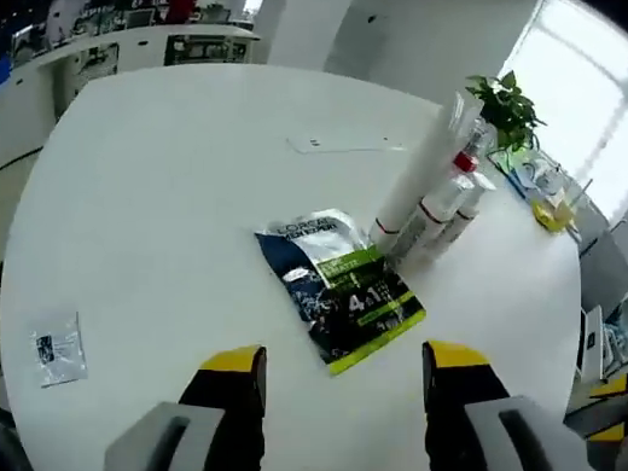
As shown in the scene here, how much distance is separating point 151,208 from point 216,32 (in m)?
2.258

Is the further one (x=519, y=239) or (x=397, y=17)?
(x=397, y=17)

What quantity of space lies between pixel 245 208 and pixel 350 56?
128.78 inches

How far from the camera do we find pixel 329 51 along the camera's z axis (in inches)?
86.72

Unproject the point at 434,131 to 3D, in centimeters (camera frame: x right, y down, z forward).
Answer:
(9.5, -8.5, 17.7)

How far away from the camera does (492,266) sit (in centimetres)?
32.5

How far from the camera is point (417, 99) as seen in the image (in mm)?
1138

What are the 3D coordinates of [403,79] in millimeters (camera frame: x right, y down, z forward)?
(933, -1703, 2265)

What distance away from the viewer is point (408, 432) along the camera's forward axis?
0.487 feet

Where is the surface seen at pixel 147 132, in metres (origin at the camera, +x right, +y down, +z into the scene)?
(-0.267, -0.158, 0.317)

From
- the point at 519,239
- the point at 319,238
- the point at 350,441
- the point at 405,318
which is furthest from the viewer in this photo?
the point at 519,239

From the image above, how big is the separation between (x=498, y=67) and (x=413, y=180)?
8.275 feet

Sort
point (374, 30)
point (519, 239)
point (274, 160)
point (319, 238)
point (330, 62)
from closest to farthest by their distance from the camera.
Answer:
1. point (319, 238)
2. point (274, 160)
3. point (519, 239)
4. point (374, 30)
5. point (330, 62)

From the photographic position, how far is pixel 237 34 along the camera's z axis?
1.577 meters

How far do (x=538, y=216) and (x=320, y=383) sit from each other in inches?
30.70

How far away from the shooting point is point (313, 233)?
0.267m

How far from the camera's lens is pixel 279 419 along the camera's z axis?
0.142 m

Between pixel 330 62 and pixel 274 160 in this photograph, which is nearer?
pixel 274 160

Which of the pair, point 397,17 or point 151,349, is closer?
point 151,349

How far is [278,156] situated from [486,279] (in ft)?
1.147

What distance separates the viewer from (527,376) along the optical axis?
0.197 meters

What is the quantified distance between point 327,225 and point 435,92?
2582 mm

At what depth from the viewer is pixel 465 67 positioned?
172.8cm
